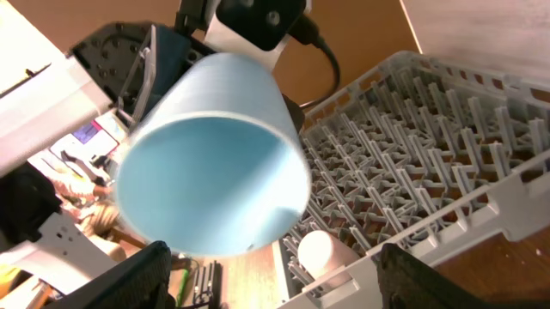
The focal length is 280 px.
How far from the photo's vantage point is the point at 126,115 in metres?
0.17

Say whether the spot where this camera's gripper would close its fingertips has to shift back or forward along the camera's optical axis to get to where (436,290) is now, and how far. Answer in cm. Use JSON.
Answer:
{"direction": "back", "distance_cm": 3.3}

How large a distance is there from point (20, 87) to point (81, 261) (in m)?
0.23

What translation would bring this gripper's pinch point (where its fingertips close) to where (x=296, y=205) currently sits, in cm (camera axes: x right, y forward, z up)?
(0.9, 1.6, 1.4)

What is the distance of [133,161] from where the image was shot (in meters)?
0.10

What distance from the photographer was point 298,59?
80.4 cm

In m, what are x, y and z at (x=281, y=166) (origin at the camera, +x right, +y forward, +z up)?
(0.004, 0.116, -0.005)

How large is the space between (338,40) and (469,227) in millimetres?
613

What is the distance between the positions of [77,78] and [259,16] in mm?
174

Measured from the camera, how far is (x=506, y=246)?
34.9cm

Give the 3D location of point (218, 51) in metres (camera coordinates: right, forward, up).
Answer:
(-0.037, 0.191, 0.070)

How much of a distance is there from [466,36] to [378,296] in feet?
1.88

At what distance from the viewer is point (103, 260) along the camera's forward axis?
39.2 centimetres

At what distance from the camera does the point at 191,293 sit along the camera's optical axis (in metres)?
0.62

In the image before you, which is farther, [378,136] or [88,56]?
[378,136]

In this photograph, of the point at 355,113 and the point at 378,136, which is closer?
the point at 378,136

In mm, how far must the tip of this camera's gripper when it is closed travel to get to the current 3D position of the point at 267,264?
517

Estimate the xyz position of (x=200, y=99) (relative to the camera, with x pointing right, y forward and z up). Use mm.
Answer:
(-26, 100, 19)

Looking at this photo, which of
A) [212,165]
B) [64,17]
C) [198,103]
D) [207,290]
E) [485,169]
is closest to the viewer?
[198,103]

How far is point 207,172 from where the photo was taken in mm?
132

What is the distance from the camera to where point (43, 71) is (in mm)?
243

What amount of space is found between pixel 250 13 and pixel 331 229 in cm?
43.0

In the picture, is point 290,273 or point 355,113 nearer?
point 290,273

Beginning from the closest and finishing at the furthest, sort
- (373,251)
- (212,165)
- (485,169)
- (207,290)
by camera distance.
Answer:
1. (212,165)
2. (373,251)
3. (485,169)
4. (207,290)

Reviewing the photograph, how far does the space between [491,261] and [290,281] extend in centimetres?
28.3

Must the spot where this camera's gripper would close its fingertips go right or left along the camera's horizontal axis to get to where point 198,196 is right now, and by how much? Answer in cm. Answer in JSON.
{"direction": "left", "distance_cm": 3.4}

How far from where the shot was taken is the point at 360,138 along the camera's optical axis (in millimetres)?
649
